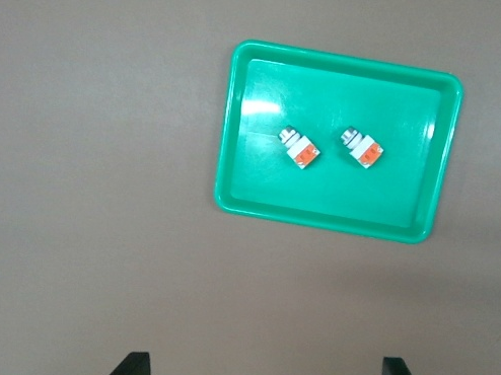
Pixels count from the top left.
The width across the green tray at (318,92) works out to 13.1in.
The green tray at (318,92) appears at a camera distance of 23.2in.
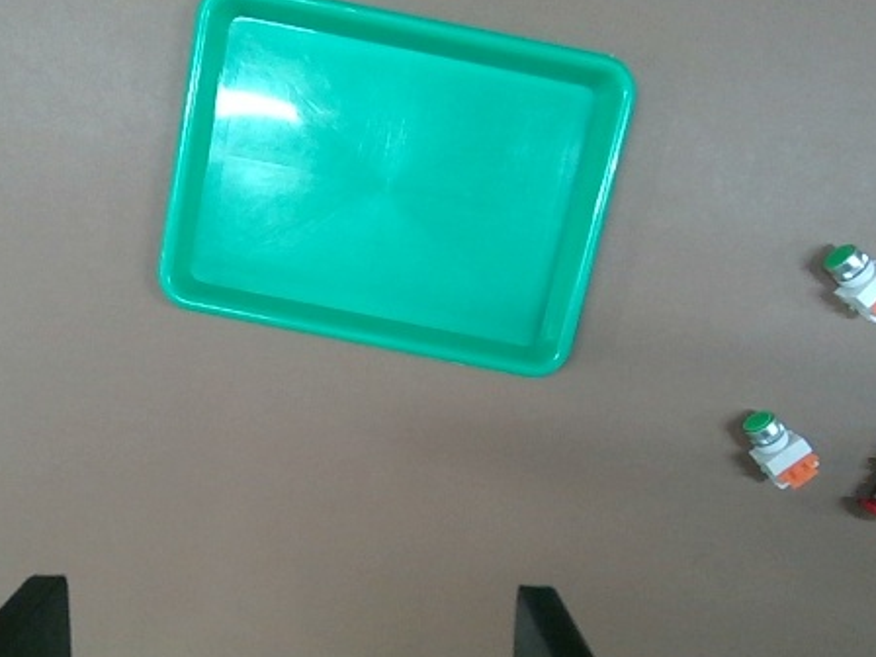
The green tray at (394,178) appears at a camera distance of 24.0in.
